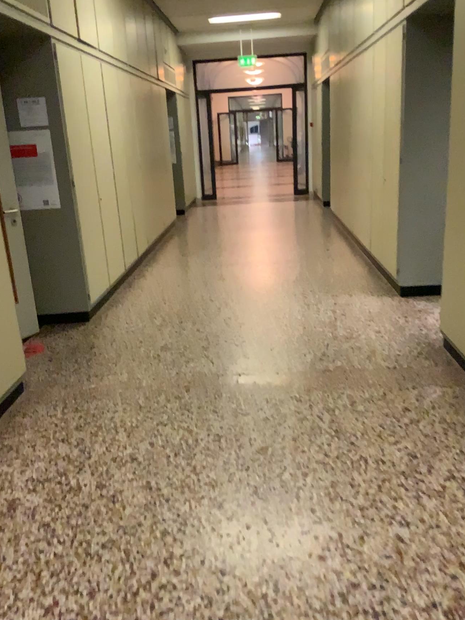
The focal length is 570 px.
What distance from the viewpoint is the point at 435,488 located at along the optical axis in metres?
2.39

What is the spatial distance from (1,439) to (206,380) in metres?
1.23

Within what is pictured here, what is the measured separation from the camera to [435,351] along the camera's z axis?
12.5ft

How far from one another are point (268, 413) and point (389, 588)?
4.31 ft

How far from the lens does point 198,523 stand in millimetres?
2280

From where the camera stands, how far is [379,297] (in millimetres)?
4984

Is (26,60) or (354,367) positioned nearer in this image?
(354,367)

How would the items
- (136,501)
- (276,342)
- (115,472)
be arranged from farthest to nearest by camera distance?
(276,342), (115,472), (136,501)

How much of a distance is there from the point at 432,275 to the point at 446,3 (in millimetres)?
2045

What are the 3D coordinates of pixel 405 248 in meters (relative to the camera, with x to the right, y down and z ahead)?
(1.42, -0.50, 4.69)

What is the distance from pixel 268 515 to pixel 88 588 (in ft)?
2.39

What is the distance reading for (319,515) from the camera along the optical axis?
90.1 inches

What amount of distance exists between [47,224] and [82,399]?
1.73m

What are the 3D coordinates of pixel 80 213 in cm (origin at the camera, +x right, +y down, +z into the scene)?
(-122, -77, 453)

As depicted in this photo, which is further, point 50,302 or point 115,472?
point 50,302

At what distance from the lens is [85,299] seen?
4738 mm

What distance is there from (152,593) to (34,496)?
821 mm

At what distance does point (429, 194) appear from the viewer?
464 cm

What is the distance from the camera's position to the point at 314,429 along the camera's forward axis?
2937mm

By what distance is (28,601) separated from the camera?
6.36ft

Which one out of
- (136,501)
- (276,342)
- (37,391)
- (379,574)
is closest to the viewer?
(379,574)

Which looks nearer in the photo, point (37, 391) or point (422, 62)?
point (37, 391)

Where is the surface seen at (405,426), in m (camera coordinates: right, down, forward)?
(0.87, 0.58, 2.89)
